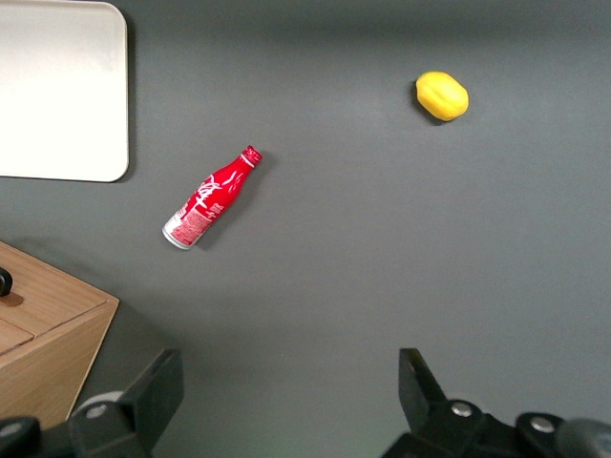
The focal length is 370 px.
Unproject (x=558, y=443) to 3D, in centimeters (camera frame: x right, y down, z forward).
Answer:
(5.7, 4.9, 8.3)

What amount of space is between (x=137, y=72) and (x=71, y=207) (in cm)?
24.4

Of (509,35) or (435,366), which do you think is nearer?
(509,35)

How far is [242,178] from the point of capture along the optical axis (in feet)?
1.80

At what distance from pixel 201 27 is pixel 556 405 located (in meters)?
0.84

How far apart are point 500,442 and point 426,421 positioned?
1.8 centimetres

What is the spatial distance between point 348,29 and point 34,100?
50.7cm

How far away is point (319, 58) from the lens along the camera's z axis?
55.9cm

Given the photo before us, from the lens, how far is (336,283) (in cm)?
60.0

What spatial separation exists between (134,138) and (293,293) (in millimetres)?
356

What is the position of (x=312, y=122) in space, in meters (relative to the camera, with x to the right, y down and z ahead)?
(0.004, -0.166, 0.571)

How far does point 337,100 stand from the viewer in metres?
0.56

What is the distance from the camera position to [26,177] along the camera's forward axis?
23.45 inches

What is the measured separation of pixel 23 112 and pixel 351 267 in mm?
582

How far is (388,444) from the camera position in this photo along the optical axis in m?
0.63

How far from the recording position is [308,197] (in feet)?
1.92

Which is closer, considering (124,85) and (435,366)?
(124,85)

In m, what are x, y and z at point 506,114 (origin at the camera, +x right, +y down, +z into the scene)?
(0.301, -0.176, 0.560)

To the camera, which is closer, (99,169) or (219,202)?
(219,202)

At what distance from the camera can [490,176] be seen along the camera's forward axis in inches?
22.50

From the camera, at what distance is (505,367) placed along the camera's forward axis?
0.61 m
